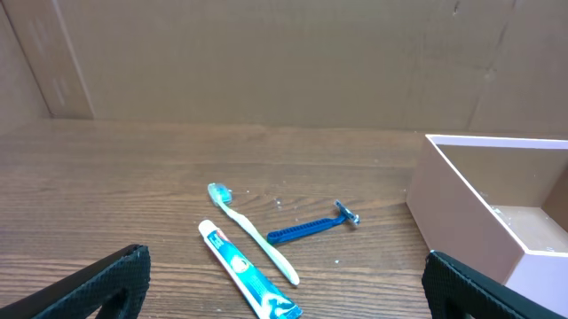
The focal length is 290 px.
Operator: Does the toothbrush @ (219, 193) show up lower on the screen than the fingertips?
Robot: No.
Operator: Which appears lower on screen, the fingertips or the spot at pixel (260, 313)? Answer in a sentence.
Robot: The spot at pixel (260, 313) is lower in the image.
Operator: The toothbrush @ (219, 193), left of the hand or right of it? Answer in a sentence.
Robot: The side of the gripper that the toothbrush @ (219, 193) is on is the left.
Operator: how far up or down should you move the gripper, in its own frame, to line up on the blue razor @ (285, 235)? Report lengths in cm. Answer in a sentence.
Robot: The up/down offset of the blue razor @ (285, 235) from the tool axis, in gripper coordinates, is 14.6 centimeters down.
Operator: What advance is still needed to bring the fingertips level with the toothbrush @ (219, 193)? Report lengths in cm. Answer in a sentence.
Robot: Along the tool axis, the toothbrush @ (219, 193) sits beyond the tool tip by 25.4 centimeters.
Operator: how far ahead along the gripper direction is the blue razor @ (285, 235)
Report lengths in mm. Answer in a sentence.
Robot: In the gripper's forward direction, the gap from the tips to the blue razor @ (285, 235) measures 183 millimeters.
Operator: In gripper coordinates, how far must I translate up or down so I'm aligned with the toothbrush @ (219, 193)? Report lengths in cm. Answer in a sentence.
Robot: The gripper's vertical error to the toothbrush @ (219, 193), expressed in its own frame, is 13.6 centimeters down.
